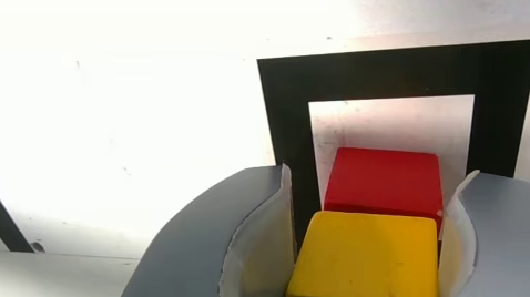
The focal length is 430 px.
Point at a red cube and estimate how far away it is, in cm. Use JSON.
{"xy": [387, 182], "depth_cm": 15.8}
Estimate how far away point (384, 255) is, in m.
0.121
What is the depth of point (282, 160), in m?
0.190
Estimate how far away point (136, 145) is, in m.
0.202
